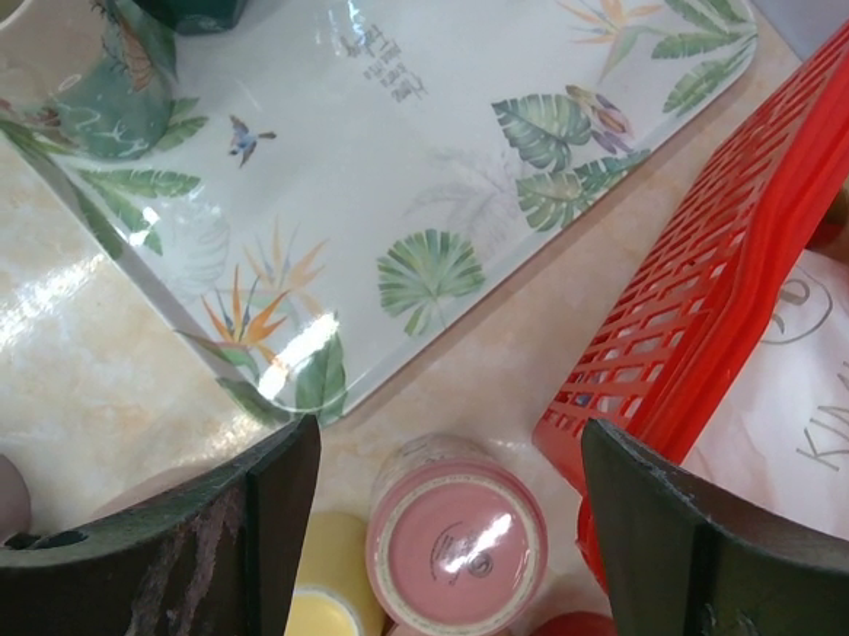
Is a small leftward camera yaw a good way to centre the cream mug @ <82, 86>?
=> yes
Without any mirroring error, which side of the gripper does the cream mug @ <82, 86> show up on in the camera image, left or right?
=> left
